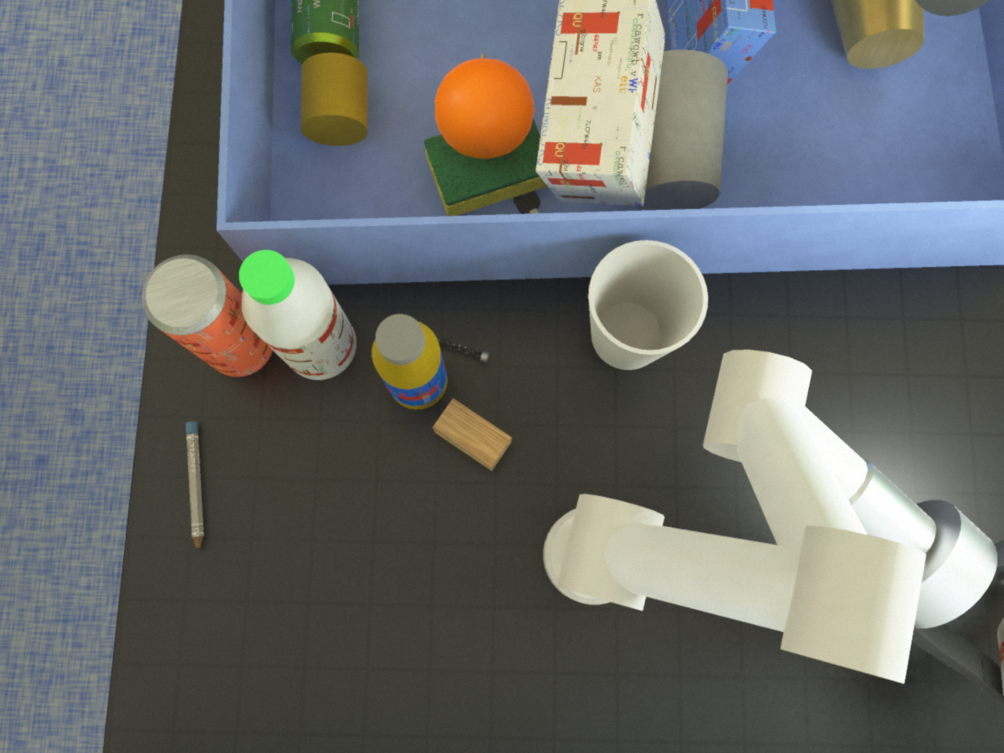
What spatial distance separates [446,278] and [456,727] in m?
0.331

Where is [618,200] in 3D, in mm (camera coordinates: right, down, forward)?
(82, -124, 638)

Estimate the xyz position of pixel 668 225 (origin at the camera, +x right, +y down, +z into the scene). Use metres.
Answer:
(0.112, -0.102, 0.610)

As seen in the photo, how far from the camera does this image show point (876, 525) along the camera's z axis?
0.527m

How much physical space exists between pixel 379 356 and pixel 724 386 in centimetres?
21.8

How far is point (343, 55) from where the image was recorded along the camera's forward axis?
694 millimetres

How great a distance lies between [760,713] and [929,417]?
256mm

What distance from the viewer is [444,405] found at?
691 mm

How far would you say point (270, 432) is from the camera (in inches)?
27.00

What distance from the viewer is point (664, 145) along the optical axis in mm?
649

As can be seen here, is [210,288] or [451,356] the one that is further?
[451,356]

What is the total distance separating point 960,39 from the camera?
2.474ft

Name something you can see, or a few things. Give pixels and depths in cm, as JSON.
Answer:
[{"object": "can", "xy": [203, 315], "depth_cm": 56.6}, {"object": "bottle", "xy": [296, 315], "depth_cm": 56.4}]

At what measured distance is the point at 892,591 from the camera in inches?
15.12

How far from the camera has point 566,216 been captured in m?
0.596

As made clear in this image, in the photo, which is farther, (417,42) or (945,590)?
(417,42)

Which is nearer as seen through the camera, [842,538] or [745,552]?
[842,538]

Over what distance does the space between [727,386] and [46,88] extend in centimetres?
157.1
